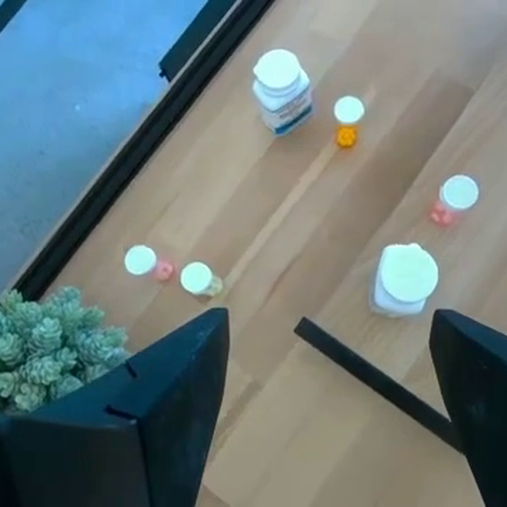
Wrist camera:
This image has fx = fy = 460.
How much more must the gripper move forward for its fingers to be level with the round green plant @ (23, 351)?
0.196 m
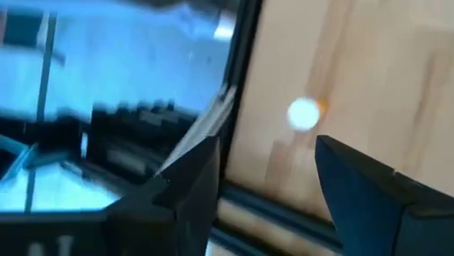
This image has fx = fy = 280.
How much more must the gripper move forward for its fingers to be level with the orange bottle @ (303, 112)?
0.128 m
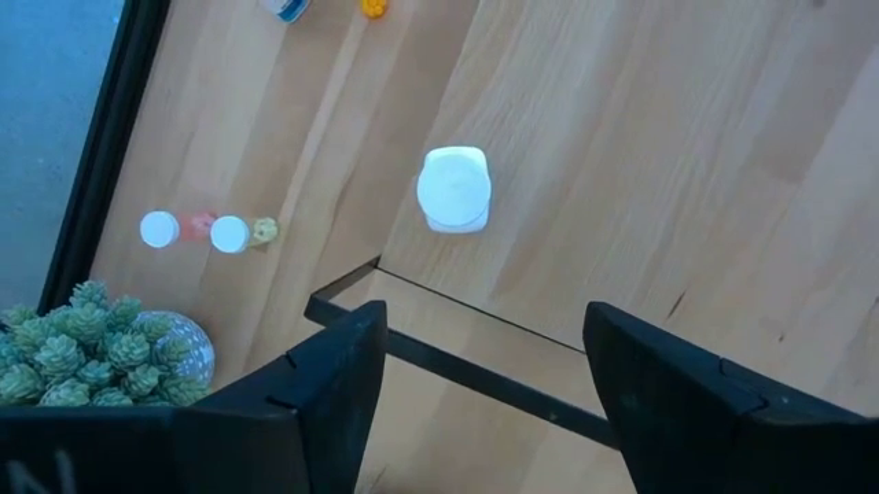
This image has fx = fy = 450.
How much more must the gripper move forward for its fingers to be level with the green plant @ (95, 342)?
0.161 m
